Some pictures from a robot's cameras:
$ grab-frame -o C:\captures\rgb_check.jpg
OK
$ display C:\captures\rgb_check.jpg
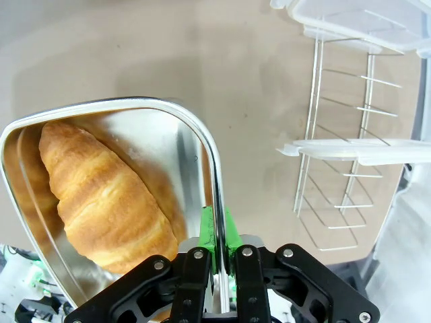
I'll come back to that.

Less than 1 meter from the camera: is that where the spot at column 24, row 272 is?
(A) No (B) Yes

(B)

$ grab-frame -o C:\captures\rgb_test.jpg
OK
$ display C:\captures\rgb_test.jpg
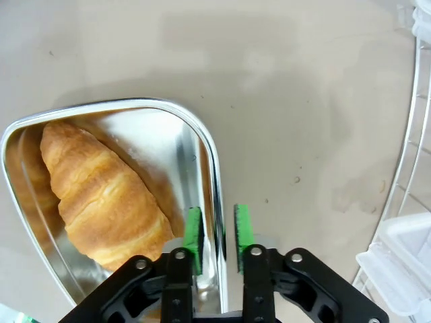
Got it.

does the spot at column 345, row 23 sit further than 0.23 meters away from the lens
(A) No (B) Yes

(A)

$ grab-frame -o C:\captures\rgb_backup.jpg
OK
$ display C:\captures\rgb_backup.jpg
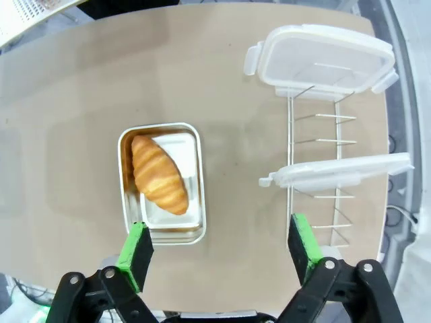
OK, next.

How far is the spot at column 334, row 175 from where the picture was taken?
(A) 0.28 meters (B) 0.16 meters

(A)

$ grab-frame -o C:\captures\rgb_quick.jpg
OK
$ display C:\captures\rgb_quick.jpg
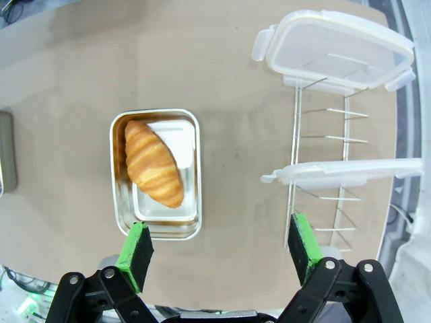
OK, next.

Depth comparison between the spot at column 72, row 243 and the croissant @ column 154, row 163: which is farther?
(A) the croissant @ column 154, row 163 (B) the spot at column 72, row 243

(B)

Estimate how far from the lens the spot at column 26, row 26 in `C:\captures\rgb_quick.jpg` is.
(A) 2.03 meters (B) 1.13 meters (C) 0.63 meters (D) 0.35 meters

(D)

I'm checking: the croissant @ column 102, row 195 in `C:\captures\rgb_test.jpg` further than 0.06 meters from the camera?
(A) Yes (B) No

(A)

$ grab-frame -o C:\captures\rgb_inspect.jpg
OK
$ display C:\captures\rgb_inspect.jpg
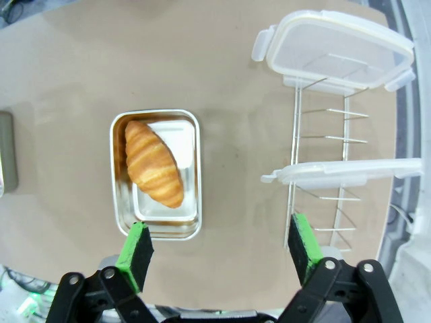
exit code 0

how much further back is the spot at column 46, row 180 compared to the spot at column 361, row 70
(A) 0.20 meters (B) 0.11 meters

(B)

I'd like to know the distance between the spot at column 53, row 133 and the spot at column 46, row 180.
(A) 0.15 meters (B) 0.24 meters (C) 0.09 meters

(C)

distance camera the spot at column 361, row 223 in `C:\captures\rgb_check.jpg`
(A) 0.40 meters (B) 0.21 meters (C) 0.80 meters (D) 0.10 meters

(A)

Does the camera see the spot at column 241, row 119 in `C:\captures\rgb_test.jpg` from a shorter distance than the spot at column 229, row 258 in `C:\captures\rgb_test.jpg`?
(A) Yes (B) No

(A)

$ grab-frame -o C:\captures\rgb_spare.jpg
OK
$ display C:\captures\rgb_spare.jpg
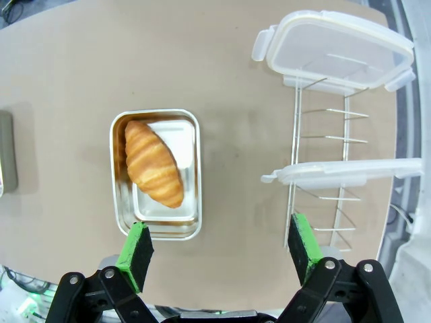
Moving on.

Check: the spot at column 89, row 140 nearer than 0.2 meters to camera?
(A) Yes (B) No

(B)

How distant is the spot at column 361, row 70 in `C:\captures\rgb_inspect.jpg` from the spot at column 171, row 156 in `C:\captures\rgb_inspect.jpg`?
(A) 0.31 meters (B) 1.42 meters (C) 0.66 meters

(A)

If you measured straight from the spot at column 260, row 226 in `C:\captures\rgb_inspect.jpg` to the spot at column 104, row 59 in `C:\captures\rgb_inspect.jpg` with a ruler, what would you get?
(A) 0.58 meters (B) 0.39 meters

(B)

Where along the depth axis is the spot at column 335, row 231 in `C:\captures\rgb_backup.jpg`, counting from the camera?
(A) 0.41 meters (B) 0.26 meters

(A)

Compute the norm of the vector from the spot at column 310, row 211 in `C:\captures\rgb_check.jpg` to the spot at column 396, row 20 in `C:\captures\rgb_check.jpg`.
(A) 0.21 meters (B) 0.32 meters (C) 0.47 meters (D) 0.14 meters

(B)

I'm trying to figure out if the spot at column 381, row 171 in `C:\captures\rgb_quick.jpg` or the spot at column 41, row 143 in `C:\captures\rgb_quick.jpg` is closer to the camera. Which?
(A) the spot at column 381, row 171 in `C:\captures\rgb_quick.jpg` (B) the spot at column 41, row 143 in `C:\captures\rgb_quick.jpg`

(A)

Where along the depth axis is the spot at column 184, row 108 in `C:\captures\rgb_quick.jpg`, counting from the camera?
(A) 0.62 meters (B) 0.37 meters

(B)

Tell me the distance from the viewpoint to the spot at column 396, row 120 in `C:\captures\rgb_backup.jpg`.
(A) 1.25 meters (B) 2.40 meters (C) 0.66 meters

(A)

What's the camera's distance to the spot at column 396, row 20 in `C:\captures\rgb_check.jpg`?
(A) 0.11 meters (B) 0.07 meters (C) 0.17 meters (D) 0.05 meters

(C)

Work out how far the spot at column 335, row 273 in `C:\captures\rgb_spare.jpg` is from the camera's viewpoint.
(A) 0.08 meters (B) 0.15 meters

(A)

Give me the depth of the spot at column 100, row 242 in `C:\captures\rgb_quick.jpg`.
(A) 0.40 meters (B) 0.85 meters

(A)

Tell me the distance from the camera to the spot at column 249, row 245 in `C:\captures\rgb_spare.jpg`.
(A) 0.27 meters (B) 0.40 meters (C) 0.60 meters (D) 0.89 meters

(B)

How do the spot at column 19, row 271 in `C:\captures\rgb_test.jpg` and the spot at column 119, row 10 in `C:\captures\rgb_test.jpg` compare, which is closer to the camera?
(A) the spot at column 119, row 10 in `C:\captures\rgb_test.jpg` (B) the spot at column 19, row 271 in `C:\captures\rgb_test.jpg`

(A)

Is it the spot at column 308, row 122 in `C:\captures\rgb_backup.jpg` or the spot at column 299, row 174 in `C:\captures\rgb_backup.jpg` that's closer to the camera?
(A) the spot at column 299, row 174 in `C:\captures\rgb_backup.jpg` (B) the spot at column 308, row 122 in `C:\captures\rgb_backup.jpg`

(A)

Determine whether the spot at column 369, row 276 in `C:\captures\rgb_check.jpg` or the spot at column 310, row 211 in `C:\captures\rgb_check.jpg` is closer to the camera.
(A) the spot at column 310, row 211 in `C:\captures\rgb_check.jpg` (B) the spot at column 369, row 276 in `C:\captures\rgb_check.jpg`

(A)

